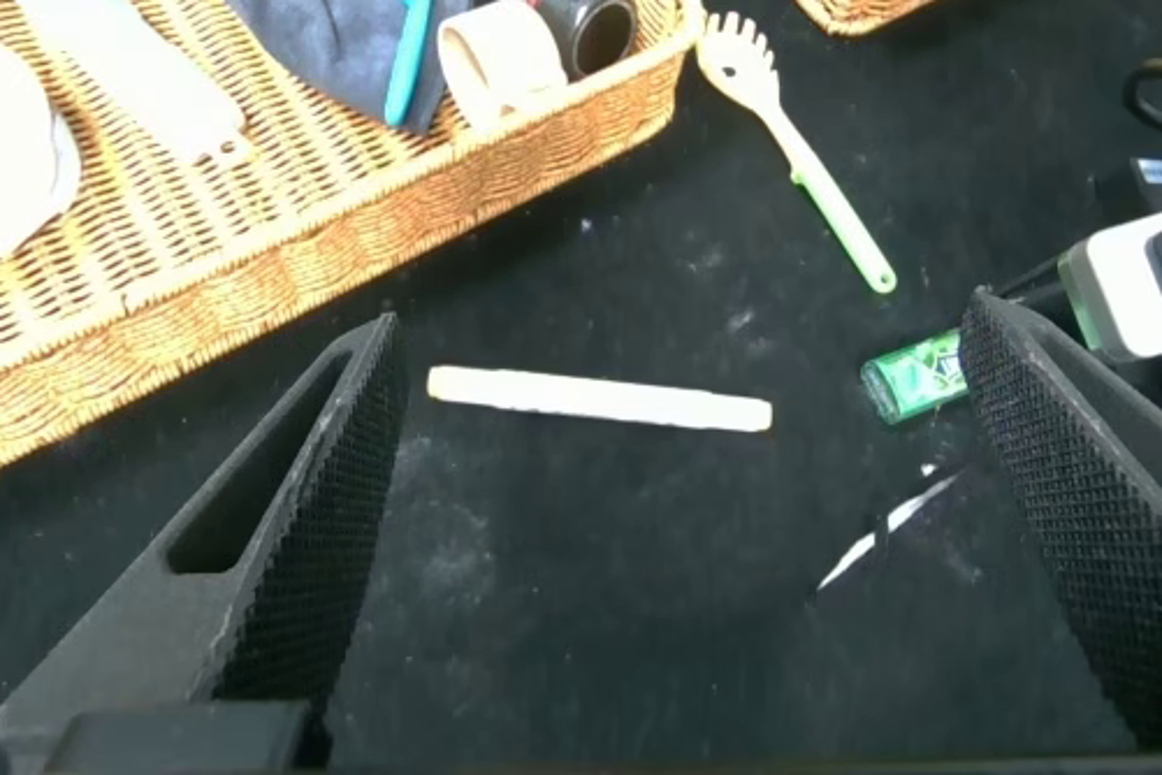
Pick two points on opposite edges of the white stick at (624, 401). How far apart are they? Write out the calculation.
True size ≈ 15.4 cm
Edge pixels: (427, 381), (771, 416)
Size in the image = √((771 - 427)² + (416 - 381)²) = 346 px
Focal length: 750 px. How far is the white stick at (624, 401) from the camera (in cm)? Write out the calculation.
Depth = focal length · true size / size in the image = 750 · 15.4 / 346 = 33.4 cm
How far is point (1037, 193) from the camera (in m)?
0.418
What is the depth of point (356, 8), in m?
0.356
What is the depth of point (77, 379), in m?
0.284
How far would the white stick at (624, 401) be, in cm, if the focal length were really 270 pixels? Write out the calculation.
Depth = focal length · true size / size in the image = 270 · 15.4 / 346 = 12.0 cm
